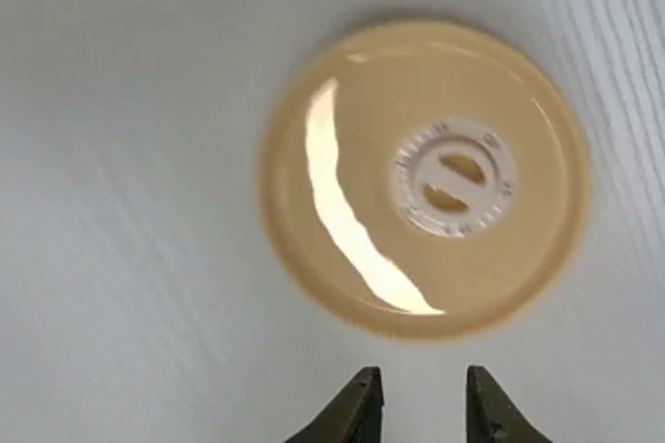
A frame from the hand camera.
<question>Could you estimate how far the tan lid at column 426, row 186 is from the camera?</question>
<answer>25.1 centimetres</answer>
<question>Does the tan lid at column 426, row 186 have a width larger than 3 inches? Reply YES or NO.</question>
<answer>YES</answer>
